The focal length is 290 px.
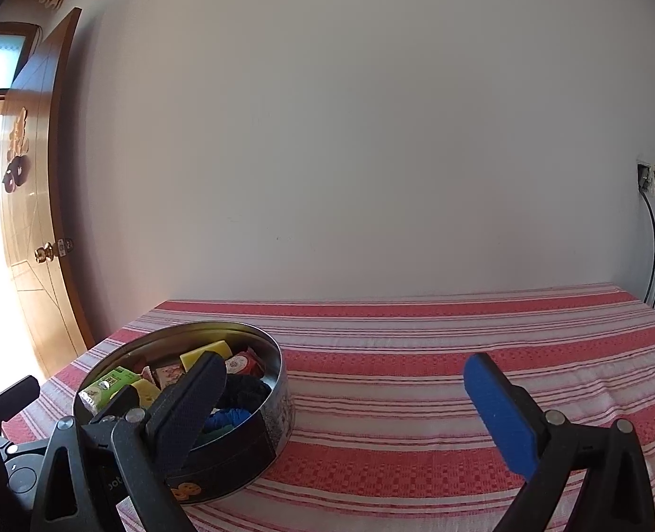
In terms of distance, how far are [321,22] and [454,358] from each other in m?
0.66

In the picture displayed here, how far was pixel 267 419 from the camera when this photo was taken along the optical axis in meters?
0.22

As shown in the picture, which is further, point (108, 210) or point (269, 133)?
point (108, 210)

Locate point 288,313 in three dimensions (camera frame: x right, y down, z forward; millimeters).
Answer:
(-75, 93, 556)

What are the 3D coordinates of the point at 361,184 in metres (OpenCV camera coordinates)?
(0.062, -0.153, 0.526)

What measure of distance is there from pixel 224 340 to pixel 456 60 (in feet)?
2.06

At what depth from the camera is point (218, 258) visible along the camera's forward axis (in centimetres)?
63.7

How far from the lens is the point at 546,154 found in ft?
1.40

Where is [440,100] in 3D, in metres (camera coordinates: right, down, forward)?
(0.204, -0.309, 0.448)

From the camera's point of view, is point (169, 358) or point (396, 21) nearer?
point (169, 358)

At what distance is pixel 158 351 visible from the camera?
356 mm

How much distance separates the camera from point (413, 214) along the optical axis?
1.713 feet

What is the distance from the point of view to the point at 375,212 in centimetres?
53.7

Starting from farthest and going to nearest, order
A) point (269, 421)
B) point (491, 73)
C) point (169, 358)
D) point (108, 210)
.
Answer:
1. point (108, 210)
2. point (491, 73)
3. point (169, 358)
4. point (269, 421)

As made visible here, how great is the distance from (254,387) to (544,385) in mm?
330

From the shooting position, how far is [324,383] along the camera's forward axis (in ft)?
1.10

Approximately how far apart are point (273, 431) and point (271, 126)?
524 mm

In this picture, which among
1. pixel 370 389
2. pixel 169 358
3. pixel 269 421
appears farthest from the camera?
pixel 169 358

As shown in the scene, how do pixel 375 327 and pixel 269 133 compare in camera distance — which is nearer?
pixel 375 327

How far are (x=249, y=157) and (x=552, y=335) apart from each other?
0.64 metres

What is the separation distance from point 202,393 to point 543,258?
2.089ft

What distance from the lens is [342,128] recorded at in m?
0.50

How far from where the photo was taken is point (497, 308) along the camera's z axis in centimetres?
45.8
